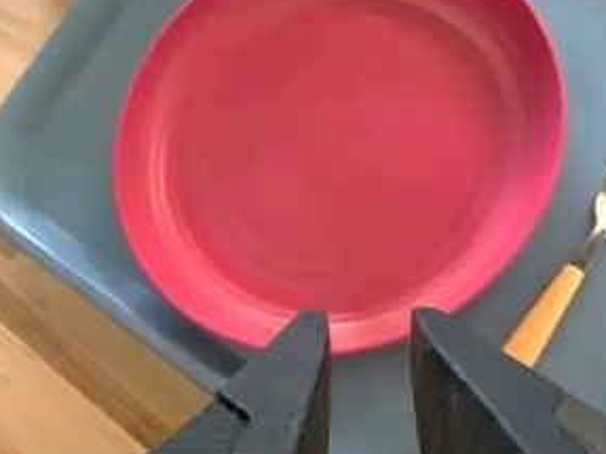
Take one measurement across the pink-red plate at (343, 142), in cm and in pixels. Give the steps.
Actual size ≈ 24.8 cm
Opposite edges: (133, 250), (544, 30)
Apparent size = √((544 − 133)² + (250 − 30)²) = 466 px
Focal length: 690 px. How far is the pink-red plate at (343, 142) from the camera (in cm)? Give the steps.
Distance = focal length × actual size / apparent size = 690 × 24.8 / 466 = 36.7 cm
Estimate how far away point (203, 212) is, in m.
0.404
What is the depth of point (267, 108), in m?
0.416
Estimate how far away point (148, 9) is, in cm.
47.8
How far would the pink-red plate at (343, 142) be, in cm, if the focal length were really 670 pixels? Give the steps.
Distance = focal length × actual size / apparent size = 670 × 24.8 / 466 = 35.7 cm
